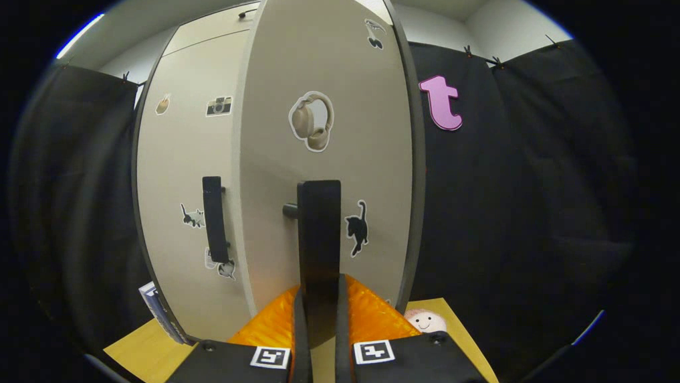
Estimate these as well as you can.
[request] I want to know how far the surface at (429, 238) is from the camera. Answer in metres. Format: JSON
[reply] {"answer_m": 0.668}
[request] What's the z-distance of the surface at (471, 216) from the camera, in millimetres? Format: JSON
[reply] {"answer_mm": 655}
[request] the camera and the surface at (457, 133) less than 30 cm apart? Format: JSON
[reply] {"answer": false}
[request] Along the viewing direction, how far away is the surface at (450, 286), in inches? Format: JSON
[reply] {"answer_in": 26.6}
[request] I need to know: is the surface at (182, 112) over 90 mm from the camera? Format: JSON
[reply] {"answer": true}
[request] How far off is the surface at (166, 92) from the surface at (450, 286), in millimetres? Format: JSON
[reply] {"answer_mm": 967}
